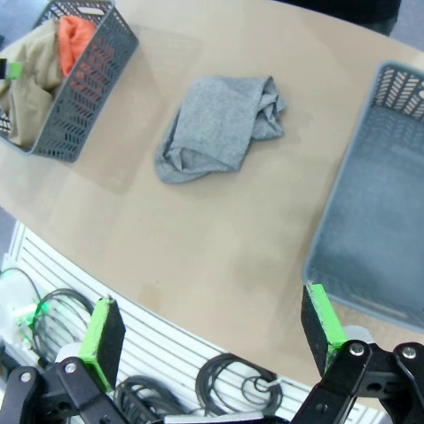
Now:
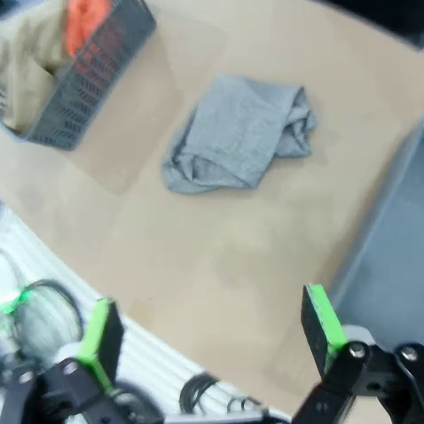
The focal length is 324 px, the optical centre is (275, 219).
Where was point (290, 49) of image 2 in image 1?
[256, 46]
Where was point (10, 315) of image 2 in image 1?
[29, 327]
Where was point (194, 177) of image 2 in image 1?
[184, 168]
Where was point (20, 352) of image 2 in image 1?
[43, 360]
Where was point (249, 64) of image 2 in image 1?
[222, 64]
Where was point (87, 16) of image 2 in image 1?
[75, 39]
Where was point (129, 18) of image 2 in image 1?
[113, 38]
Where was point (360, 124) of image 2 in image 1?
[325, 102]
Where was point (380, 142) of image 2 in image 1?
[346, 115]
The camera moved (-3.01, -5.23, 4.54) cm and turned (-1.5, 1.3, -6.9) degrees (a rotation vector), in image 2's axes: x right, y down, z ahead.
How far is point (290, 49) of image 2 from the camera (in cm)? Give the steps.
Same point in image 1: (256, 46)
Lens distortion: too large to triangulate
Estimated depth ≈ 45.2 cm
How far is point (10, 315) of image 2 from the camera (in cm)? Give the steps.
Same point in image 1: (29, 327)
Lens distortion: too large to triangulate
Estimated depth ≈ 56.5 cm
